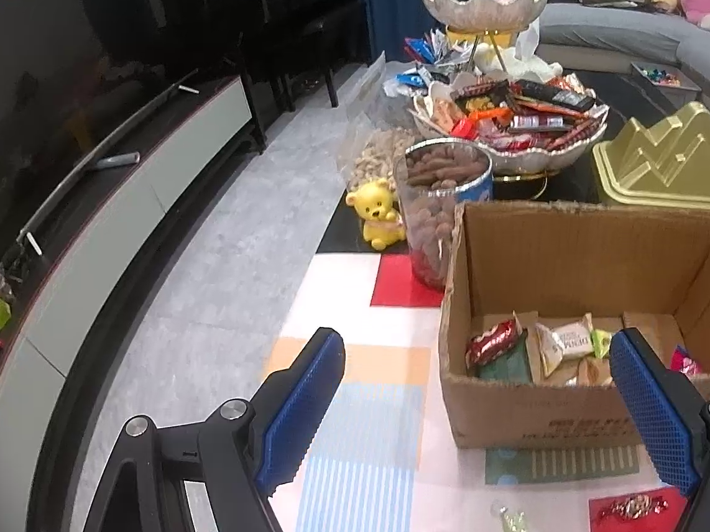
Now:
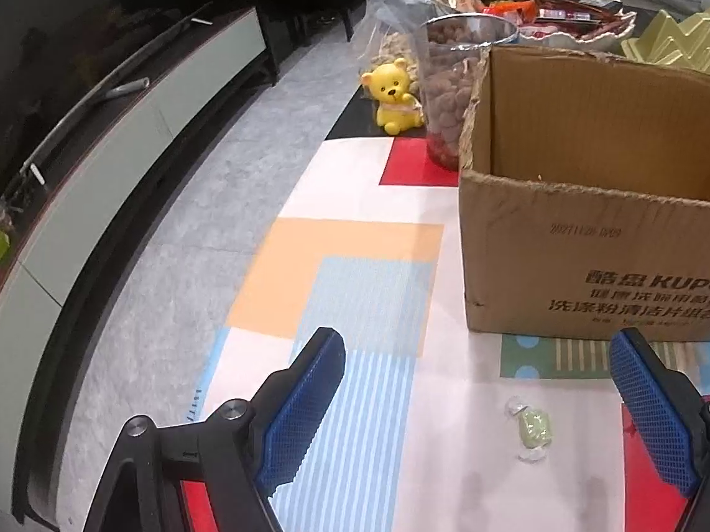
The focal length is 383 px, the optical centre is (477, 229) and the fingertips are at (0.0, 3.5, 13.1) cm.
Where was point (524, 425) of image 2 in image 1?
[506, 522]
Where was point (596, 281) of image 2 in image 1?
[557, 425]
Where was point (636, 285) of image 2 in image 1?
[592, 424]
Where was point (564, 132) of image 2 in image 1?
[535, 271]
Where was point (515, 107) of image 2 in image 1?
[489, 258]
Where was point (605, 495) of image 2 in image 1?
out of view
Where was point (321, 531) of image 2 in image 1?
out of view
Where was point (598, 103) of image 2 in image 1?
[565, 247]
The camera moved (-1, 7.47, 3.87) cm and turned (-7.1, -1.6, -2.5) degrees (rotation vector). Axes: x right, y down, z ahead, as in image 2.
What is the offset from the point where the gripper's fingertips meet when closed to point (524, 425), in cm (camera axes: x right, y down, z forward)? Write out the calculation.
Same point in image 1: (506, 522)
Lens distortion: too large to triangulate
Depth ~ 21.7 cm
Right of the camera ~ 3.0 cm
Down from the camera ~ 12.4 cm
Offset = (right, down, depth) - fingertips = (3.0, 12.4, 21.7) - (0.0, 3.5, 13.1) = (3.0, 8.9, 8.6) cm
Between the fingers? no
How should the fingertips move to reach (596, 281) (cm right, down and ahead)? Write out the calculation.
Same point in image 1: (557, 425)
Lens distortion: too large to triangulate
Depth ~ 19.9 cm
Right of the camera ~ 6.5 cm
Down from the camera ~ 2.8 cm
Offset = (right, down, depth) - fingertips = (6.5, 2.8, 19.9) - (0.0, 3.5, 13.1) = (6.5, -0.7, 6.8) cm
Between the fingers? no
